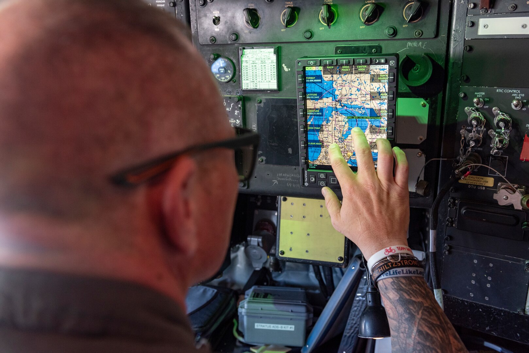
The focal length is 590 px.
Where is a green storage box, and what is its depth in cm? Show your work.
Location: (275, 316)
Endpoints: (238, 314), (311, 317)
Span in pixels = √((311 - 238)² + (317 - 314)²) = 73 px
Physical span ≈ 14.7 cm
Distance from the camera = focal length × physical span / span in pixels = 590 × 14.7 / 73 = 118.8 cm
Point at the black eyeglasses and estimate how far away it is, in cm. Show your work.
Location: (166, 161)
Endpoints: (110, 177), (257, 145)
Span in pixels = √((257 - 110)² + (177 - 145)²) = 150 px
Physical span ≈ 14.8 cm
Distance from the camera = focal length × physical span / span in pixels = 590 × 14.8 / 150 = 58.2 cm
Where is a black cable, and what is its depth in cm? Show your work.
Location: (433, 238)
Endpoints: (441, 307), (451, 176)
Span in pixels = √((451 - 441)² + (307 - 176)²) = 131 px
Physical span ≈ 21.4 cm
Distance from the camera = focal length × physical span / span in pixels = 590 × 21.4 / 131 = 96.4 cm
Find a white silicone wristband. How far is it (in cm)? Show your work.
Location: (387, 253)
Endpoints: (367, 262), (408, 246)
Span in pixels = √((408 - 367)² + (262 - 246)²) = 44 px
Physical span ≈ 6.1 cm
Distance from the camera = focal length × physical span / span in pixels = 590 × 6.1 / 44 = 81.8 cm
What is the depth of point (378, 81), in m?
0.92
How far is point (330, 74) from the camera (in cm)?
94.7
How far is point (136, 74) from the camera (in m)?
0.53
